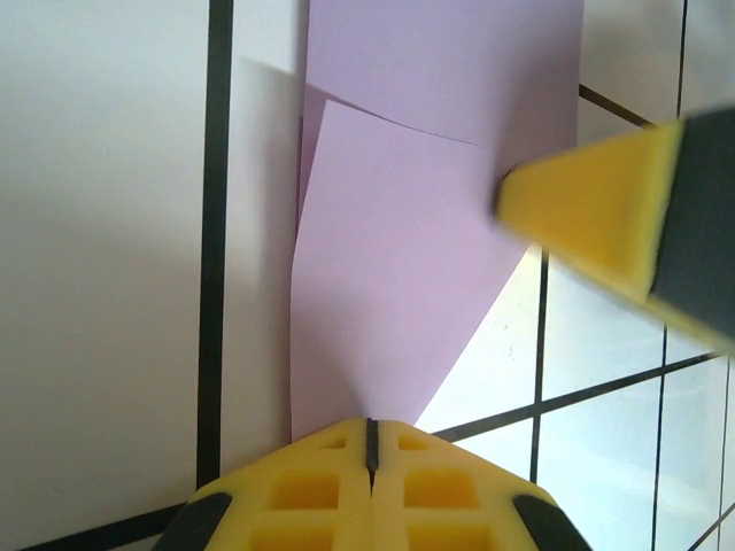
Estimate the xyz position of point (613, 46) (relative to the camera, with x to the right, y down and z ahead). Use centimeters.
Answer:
(8.6, -8.0, 15.6)

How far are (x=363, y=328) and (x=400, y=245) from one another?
2.0 cm

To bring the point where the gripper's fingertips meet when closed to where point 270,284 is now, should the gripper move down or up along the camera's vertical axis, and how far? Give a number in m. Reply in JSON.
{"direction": "up", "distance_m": 0.033}

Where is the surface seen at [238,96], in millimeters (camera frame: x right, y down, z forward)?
(-22, -31, 77)

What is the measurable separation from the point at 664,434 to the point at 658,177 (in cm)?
16.5

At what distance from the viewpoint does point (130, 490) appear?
69mm

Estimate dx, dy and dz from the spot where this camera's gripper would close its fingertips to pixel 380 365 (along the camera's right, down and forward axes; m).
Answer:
(0.002, -0.015, 0.005)

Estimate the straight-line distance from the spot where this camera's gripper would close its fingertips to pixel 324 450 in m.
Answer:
0.02

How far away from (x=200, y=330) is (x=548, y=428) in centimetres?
11.5

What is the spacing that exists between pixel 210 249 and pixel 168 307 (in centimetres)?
1.1

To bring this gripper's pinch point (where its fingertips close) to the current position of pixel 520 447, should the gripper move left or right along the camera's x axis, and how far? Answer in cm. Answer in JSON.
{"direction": "right", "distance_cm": 4.5}

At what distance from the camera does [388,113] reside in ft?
0.32

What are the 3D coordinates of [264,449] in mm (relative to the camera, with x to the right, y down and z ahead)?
(-18, 31, 83)

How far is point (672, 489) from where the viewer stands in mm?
213

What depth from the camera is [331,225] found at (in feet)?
0.29

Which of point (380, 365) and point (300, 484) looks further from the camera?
point (380, 365)

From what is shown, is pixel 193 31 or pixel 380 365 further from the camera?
pixel 380 365

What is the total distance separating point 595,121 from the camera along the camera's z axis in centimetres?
15.1

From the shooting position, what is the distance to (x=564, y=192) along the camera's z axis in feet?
0.34

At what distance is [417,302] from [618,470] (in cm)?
13.2

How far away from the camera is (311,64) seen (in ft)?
0.28

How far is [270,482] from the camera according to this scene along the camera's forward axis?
2.71 inches

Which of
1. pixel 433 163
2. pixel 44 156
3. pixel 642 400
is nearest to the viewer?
pixel 44 156

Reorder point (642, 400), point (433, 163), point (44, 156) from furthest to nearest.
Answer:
1. point (642, 400)
2. point (433, 163)
3. point (44, 156)

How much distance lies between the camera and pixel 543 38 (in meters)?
0.13

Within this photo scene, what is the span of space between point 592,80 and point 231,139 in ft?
0.42
